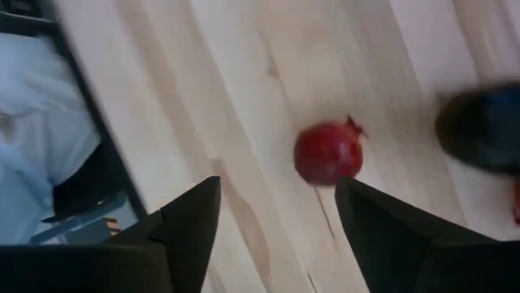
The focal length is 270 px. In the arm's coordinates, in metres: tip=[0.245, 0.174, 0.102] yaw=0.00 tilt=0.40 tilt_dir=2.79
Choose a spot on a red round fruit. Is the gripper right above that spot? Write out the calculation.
Red round fruit: pixel (327, 153)
Going straight down, the gripper lands at: (316, 148)
Offset right in the picture ≈ 0.008 m
Offset up in the picture ≈ -0.002 m
Picture right, in the arm's axes = (cos(yaw), sin(yaw)) = (cos(0.00), sin(0.00)) = (1.000, 0.000)
Picture up, in the arm's axes = (-sin(yaw), cos(yaw)) = (0.000, 1.000)
Move = offset right × picture right + offset up × picture up = 0.008 × (1.000, 0.000) + (-0.002) × (0.000, 1.000) = (0.008, -0.002) m
Target = tip + move = (0.245, 0.174) + (0.008, -0.002) = (0.253, 0.172) m
Length of the move = √(0.008² + (-0.002)²) = 0.008 m
Lined up (within 0.02 m)? 0.008 < 0.02, so yes
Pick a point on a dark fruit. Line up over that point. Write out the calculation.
Dark fruit: pixel (480, 129)
Going straight down, the gripper lands at: (316, 148)
Offset right in the picture ≈ 0.088 m
Offset up in the picture ≈ 0.019 m
Picture right, in the arm's axes = (cos(yaw), sin(yaw)) = (cos(0.00), sin(0.00)) = (1.000, 0.000)
Picture up, in the arm's axes = (-sin(yaw), cos(yaw)) = (0.000, 1.000)
Move = offset right × picture right + offset up × picture up = 0.088 × (1.000, 0.000) + 0.019 × (0.000, 1.000) = (0.088, 0.019) m
Target = tip + move = (0.245, 0.174) + (0.088, 0.019) = (0.333, 0.193) m
Length of the move = √(0.088² + 0.019²) = 0.090 m
Lined up to begin with (within 0.02 m)? 0.090 ≥ 0.02, so no
